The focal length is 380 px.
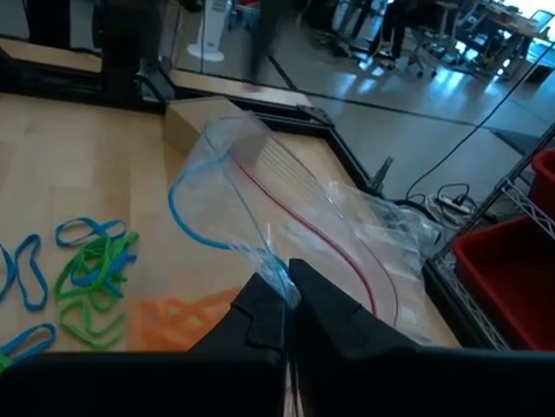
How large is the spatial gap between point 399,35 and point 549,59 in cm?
169.4

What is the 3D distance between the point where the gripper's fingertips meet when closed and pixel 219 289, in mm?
270

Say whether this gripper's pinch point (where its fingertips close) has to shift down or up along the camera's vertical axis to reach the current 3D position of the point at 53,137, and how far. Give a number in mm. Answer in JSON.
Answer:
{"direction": "up", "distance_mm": 109}

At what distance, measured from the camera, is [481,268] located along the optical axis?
129.0 centimetres

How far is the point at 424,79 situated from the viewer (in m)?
4.330

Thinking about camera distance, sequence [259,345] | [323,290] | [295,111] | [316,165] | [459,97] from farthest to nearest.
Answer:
[459,97], [295,111], [316,165], [323,290], [259,345]

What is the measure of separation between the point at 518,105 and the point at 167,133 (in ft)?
16.355

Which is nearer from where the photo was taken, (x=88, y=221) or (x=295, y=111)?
(x=88, y=221)

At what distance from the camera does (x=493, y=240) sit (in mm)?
1290

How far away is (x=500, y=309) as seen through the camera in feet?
3.664

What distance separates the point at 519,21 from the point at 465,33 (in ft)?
1.889

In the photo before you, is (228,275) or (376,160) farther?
(376,160)

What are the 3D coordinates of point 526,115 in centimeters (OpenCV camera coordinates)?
(270.6, -101.8, 432.4)

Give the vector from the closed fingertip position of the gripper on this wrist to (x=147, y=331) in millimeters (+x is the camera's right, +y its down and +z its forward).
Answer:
(-110, 84, 195)

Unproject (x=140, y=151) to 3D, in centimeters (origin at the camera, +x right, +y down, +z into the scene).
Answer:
(-18.5, -7.7, 49.0)

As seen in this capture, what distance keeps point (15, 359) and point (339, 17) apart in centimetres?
473.6

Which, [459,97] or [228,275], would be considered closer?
[228,275]

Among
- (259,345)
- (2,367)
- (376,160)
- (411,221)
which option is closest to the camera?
(259,345)

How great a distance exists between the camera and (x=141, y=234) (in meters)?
0.383

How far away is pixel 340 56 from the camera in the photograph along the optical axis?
412.7cm

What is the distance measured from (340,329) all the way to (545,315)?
1.376 m

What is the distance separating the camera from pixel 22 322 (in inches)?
10.80

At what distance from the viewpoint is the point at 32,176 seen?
1.281 ft

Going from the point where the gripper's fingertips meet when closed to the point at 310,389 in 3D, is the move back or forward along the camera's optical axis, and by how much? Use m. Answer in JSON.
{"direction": "back", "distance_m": 0.034}

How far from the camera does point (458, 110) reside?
3847 millimetres

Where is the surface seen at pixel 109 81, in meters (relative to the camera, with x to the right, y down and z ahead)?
(-0.246, -0.185, 0.527)

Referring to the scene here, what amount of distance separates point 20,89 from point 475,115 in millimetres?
4208
